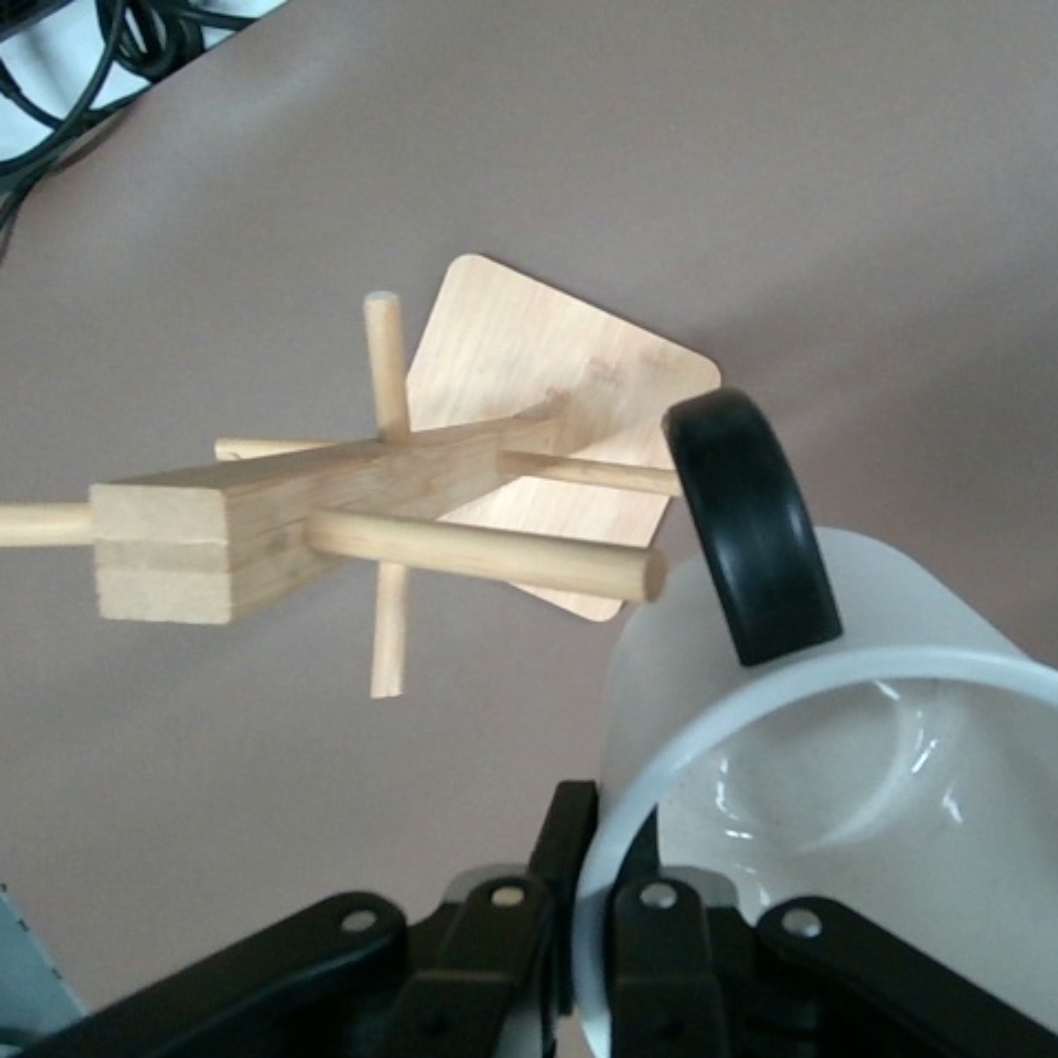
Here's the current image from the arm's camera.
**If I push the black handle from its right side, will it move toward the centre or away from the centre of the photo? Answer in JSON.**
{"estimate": "toward the centre"}

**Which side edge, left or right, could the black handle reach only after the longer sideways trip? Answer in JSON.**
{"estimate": "left"}

